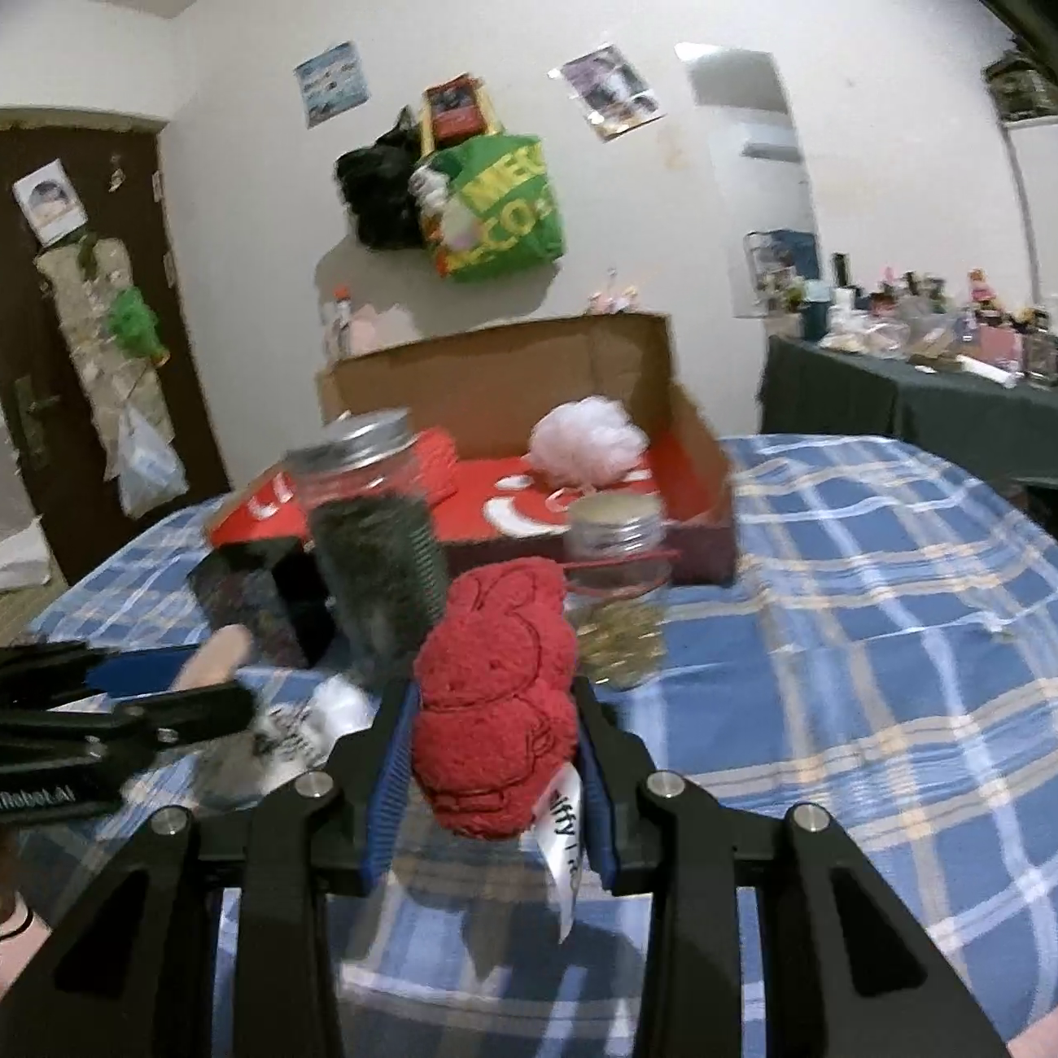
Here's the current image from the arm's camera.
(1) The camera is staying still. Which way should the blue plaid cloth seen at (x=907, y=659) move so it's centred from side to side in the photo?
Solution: left
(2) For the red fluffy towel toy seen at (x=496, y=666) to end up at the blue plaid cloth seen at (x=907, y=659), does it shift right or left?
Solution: right
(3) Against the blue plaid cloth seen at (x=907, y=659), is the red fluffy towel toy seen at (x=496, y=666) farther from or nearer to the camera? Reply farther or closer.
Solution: closer
